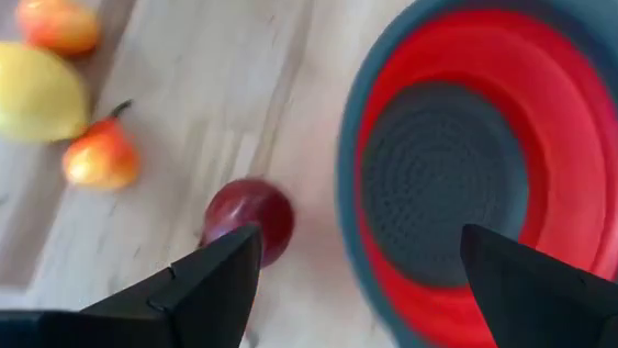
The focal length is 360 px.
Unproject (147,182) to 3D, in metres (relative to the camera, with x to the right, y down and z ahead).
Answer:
(-0.098, 0.005, 0.220)

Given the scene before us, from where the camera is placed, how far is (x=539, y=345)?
0.067 meters

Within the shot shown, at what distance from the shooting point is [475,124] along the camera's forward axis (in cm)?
26.8

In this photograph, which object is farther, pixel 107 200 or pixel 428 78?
pixel 428 78

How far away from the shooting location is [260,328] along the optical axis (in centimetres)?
23.4

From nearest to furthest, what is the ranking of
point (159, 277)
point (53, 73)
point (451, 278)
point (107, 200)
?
point (159, 277) < point (53, 73) < point (107, 200) < point (451, 278)

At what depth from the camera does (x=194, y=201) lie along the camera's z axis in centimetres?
22.7

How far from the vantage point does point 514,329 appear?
0.246 ft

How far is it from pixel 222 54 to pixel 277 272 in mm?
150

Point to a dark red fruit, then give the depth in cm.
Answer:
(251, 213), 19.4 cm

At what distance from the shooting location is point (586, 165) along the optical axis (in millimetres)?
229

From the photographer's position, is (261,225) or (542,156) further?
(542,156)

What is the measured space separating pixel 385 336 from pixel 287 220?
0.420 ft

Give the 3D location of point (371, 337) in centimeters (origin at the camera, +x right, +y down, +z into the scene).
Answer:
(4.6, 12.0, 25.7)

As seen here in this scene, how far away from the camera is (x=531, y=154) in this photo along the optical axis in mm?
254

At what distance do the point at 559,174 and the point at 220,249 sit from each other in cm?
25.3

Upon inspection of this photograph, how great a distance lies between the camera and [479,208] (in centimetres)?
27.0

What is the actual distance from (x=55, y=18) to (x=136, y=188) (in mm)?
97
